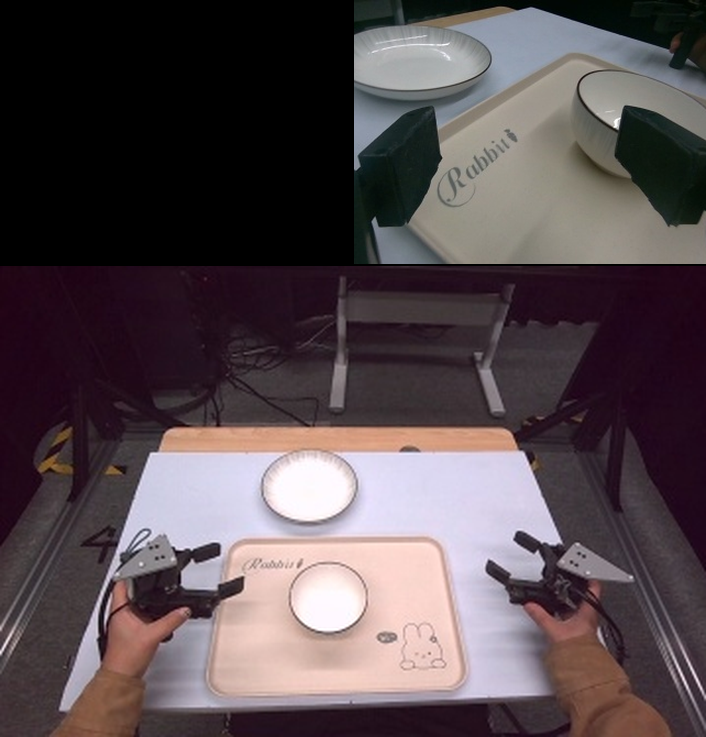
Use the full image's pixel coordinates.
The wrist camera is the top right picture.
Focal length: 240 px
[request] Between the spot at (697, 22) and the bowl @ (606, 98), what's the distance?
[reply] Approx. 26.4 cm
[request] Tell me how far into the scene the spot at (641, 50) sits, measured from the camera.
[reply] Approx. 52.8 cm
[request] Depth reading at the bowl @ (606, 98)?
[reply] Approx. 24.3 cm
[request] Let me know the depth of the spot at (669, 232).
[reply] Approx. 18.8 cm
